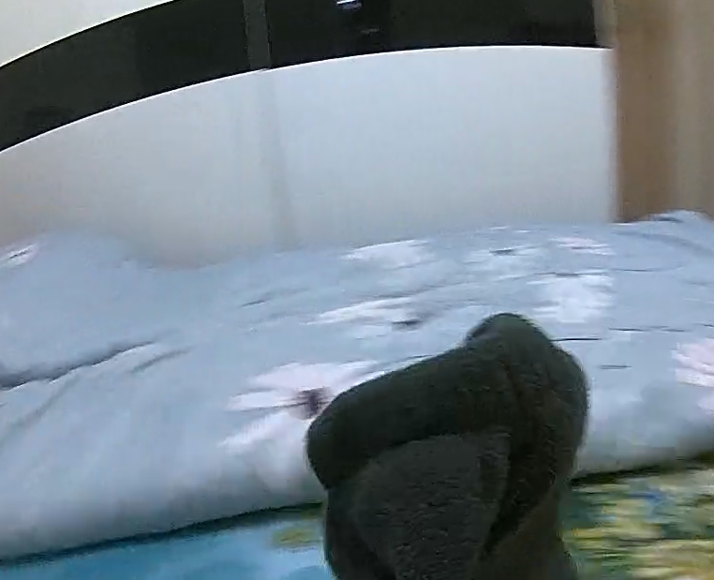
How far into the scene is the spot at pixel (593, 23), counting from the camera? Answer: Somewhere near 62.4 inches.
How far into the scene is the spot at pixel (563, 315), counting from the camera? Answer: Somewhere near 27.1 inches.
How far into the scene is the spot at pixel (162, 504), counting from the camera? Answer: Somewhere near 20.3 inches.
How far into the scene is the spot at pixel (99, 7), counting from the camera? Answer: Somewhere near 60.0 inches.
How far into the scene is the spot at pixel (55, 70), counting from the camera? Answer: Somewhere near 61.7 inches.
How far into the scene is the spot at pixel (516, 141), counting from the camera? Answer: Somewhere near 66.4 inches.
